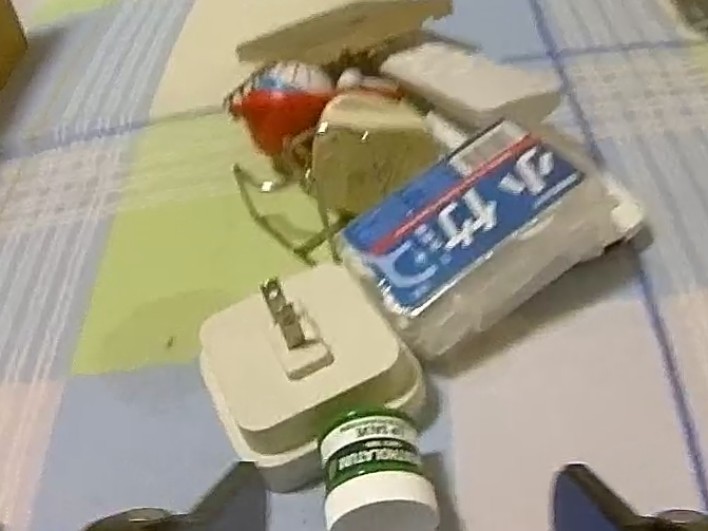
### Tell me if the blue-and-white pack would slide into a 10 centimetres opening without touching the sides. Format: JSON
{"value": true}

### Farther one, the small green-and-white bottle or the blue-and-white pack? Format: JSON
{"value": "blue-and-white pack"}

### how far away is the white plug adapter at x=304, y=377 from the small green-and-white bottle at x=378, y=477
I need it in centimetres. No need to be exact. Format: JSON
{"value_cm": 4}

